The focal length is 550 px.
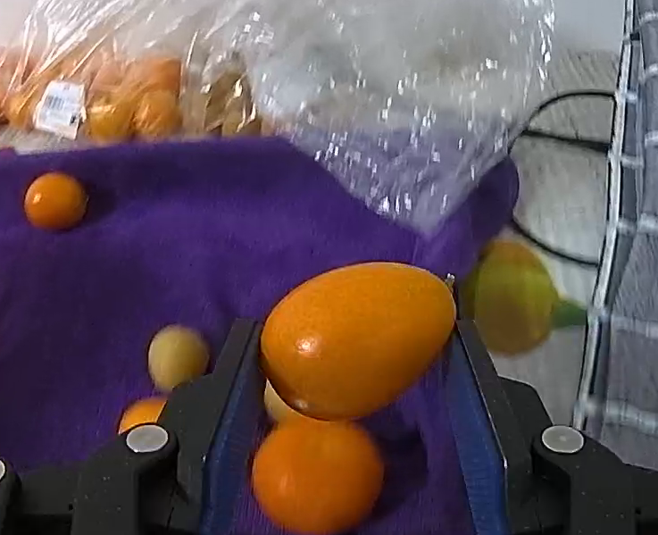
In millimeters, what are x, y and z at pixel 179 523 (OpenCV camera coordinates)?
(-20, 36, 68)

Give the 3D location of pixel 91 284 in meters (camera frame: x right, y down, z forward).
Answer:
(-0.119, 0.011, 0.259)

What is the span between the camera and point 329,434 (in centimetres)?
16.5

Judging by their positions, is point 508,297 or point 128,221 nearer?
point 508,297

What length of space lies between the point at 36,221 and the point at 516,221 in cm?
25.8

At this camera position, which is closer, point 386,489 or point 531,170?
point 386,489

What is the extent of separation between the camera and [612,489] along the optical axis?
0.065m

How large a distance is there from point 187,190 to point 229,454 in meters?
0.223

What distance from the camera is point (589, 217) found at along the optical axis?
254 mm

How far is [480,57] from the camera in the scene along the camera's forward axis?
222 millimetres

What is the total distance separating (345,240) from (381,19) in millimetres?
112

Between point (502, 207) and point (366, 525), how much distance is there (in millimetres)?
155

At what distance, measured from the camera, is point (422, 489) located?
0.168 m

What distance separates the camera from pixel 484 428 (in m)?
0.084

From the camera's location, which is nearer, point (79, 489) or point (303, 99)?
point (79, 489)

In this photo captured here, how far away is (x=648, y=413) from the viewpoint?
0.161 metres

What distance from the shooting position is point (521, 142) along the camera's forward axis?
0.293 metres
